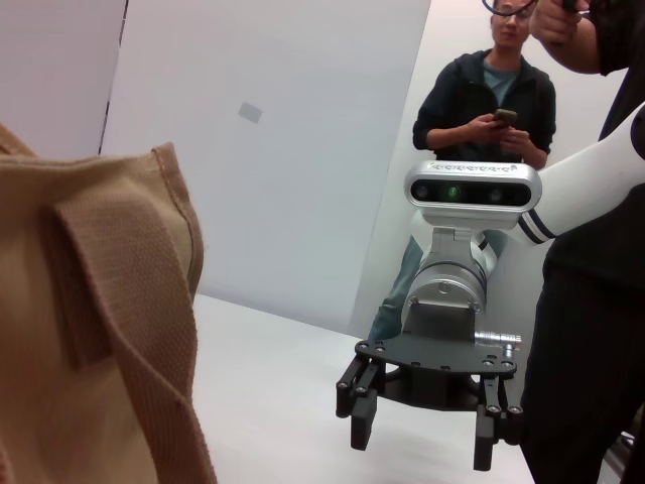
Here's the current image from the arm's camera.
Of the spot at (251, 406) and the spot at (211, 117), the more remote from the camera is the spot at (211, 117).
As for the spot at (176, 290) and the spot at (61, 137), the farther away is the spot at (61, 137).
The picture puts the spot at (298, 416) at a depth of 53.8cm.
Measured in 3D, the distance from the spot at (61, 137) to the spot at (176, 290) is 64.7cm.
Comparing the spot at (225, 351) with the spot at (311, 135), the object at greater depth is the spot at (311, 135).
